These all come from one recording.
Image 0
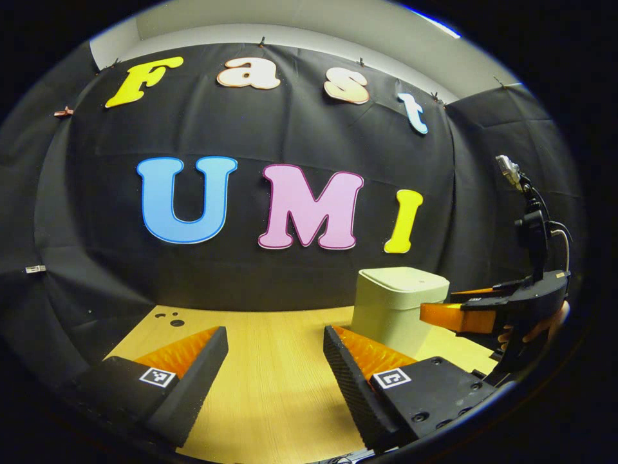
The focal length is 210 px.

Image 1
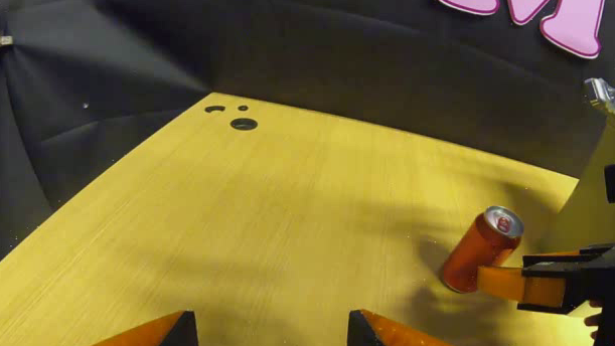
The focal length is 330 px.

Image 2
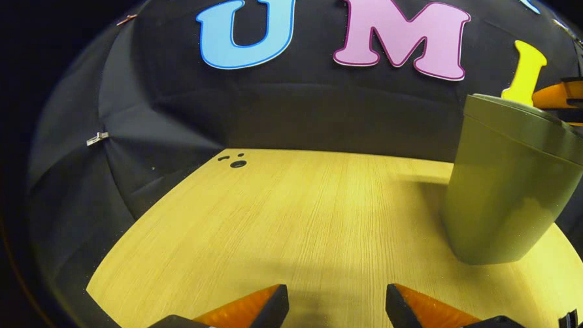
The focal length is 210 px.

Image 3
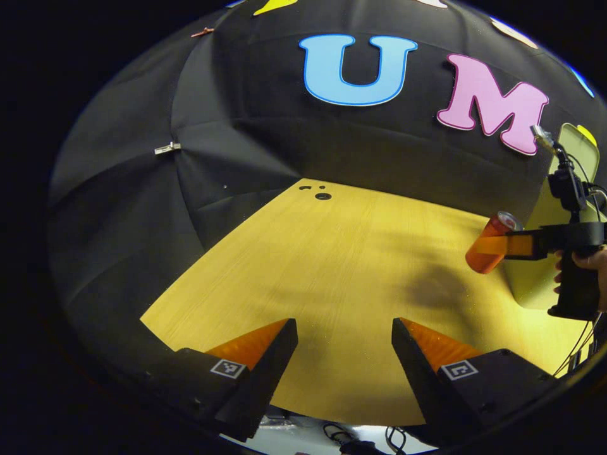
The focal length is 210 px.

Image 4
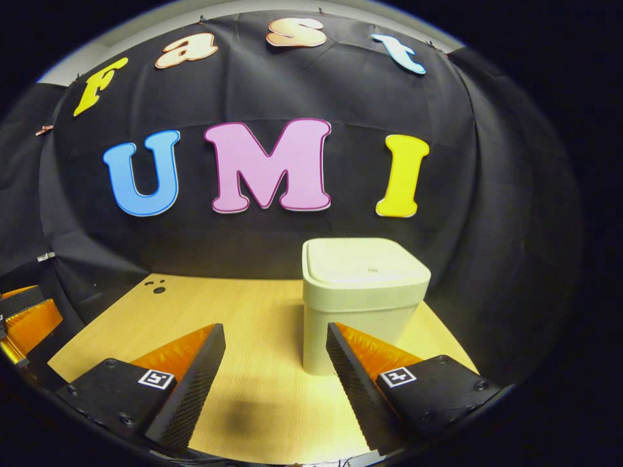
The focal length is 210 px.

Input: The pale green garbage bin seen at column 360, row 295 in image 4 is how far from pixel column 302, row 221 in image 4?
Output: 41.2cm
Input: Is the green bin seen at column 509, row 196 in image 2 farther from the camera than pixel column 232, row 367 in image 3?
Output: Yes
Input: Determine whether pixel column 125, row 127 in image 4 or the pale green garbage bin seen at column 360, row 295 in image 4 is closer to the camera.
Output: The pale green garbage bin seen at column 360, row 295 in image 4
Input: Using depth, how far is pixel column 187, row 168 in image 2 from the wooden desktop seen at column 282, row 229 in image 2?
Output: 59.5cm
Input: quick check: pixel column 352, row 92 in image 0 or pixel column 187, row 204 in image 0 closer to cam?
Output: Pixel column 187, row 204 in image 0
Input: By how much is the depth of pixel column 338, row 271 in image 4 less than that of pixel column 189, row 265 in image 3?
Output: 43.3cm
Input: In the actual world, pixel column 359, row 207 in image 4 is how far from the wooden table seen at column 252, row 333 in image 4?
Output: 52.0cm
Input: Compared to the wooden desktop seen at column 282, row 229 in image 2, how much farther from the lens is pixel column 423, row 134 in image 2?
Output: 16.8cm
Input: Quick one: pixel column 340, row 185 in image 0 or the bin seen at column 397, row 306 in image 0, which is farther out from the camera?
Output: Pixel column 340, row 185 in image 0
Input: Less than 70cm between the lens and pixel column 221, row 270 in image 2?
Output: Yes
